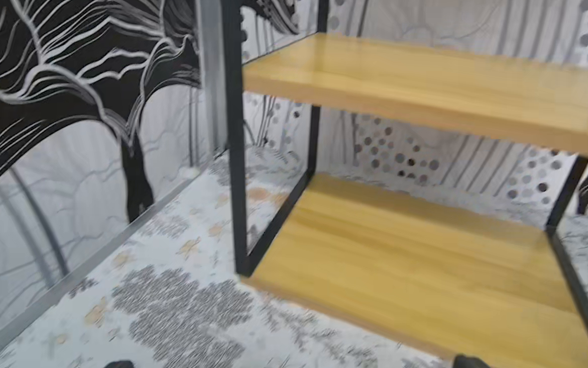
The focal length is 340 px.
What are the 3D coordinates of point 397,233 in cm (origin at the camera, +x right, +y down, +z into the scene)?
(11.1, 4.9, 36.7)

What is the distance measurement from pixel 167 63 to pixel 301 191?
8.83 inches

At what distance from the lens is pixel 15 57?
0.255m

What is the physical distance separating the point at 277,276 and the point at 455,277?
165 millimetres

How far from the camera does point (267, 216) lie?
38.4cm

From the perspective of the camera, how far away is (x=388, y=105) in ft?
0.638

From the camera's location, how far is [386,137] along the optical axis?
1.619 feet

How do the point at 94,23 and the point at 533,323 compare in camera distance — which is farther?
the point at 94,23

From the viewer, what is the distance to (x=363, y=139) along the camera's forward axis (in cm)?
50.5

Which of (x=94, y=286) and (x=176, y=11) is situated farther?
(x=176, y=11)

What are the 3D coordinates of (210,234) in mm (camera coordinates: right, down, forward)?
(-88, 50, 354)

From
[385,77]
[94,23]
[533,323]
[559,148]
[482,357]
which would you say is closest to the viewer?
[559,148]

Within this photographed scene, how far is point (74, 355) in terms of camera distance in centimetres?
23.8

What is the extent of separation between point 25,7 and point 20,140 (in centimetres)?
9.8

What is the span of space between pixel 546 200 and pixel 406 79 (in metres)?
0.356

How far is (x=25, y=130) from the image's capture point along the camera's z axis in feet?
0.901

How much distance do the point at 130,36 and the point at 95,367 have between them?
298 millimetres

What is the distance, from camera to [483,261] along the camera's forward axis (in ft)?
1.121

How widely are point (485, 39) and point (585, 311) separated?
28.2cm

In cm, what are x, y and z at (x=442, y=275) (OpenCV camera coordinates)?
(13.7, 7.9, 32.0)

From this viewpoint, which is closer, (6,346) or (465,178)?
(6,346)

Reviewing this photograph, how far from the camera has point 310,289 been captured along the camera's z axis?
0.292m

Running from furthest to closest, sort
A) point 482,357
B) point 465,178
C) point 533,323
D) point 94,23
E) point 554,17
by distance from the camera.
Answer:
point 465,178, point 554,17, point 94,23, point 533,323, point 482,357
